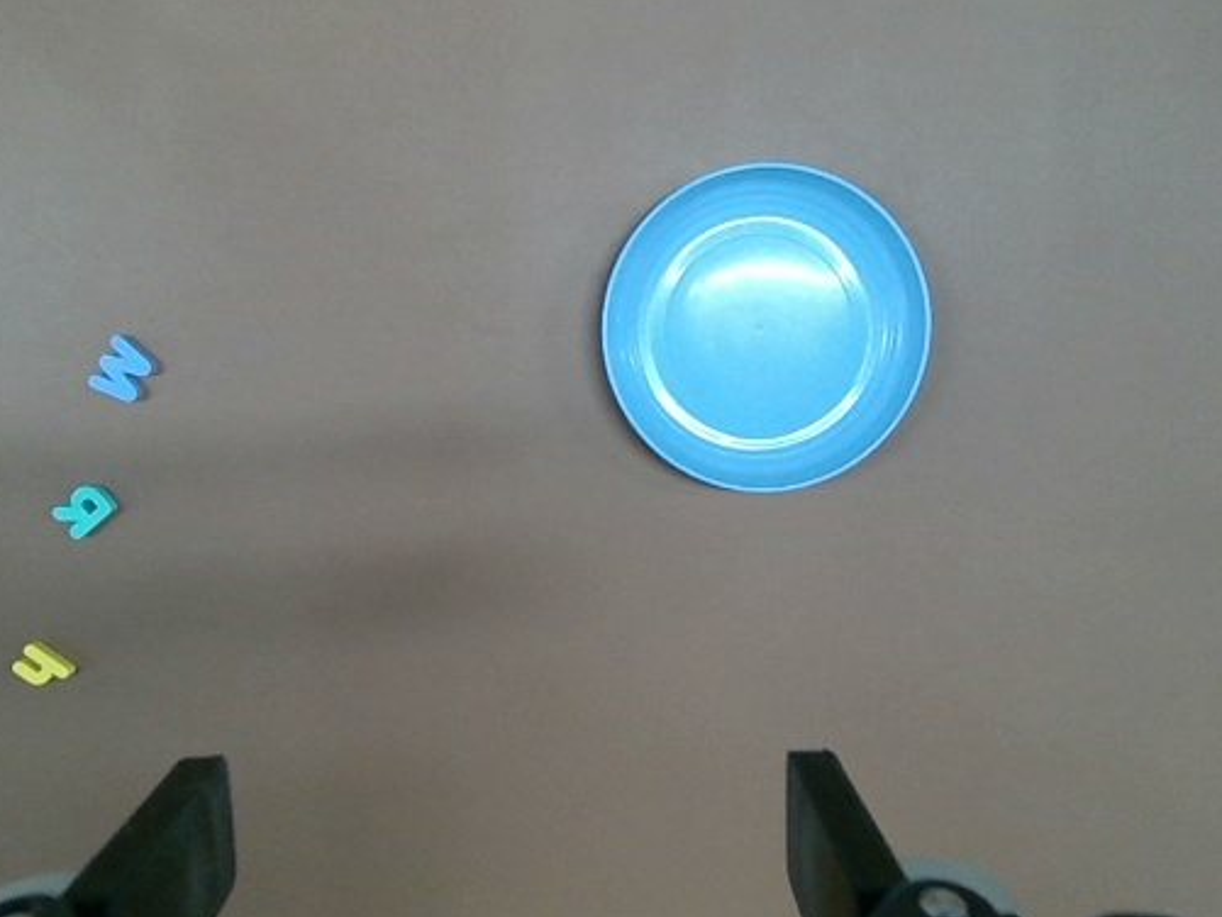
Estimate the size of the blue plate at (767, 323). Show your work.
Actual span ≈ 19.8 cm
Opposite edges: (649, 444), (883, 209)
Apparent span = √((883 - 649)² + (444 - 209)²) = 332 px
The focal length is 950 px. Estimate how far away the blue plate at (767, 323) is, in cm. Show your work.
Distance = focal length × actual span / apparent span = 950 × 19.8 / 332 = 56.7 cm
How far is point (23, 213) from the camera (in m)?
0.592
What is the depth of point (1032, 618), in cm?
61.0
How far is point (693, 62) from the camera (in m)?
0.572
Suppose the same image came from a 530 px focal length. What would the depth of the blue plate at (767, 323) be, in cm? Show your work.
Distance = focal length × actual span / apparent span = 530 × 19.8 / 332 = 31.6 cm
